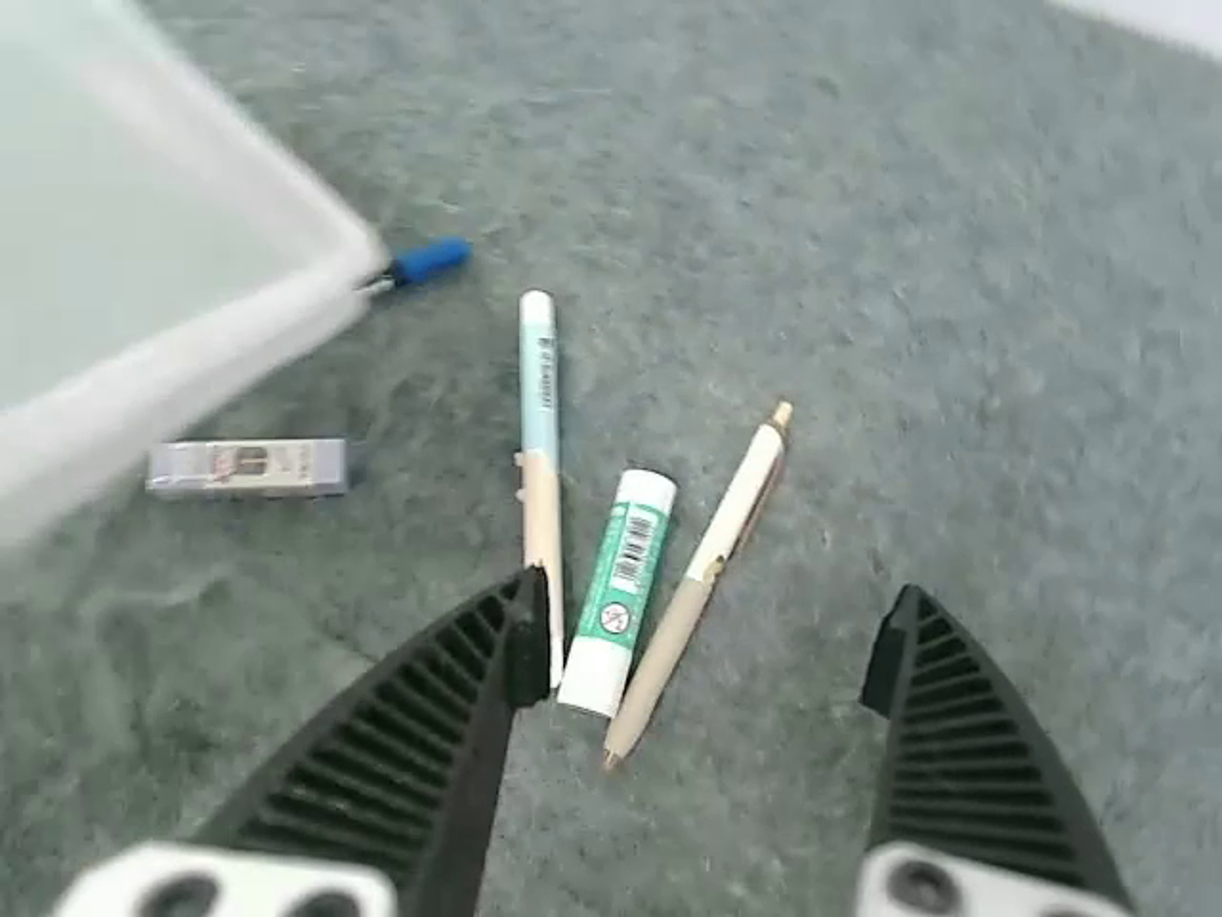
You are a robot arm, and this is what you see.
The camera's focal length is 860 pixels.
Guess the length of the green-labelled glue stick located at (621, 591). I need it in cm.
8 cm
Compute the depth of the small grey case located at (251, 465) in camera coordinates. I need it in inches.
11 in
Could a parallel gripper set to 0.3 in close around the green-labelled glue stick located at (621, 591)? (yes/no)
no
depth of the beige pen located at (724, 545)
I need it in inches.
12 in
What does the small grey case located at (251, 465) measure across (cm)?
2 cm
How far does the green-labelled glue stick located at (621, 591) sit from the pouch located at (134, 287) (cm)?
21 cm
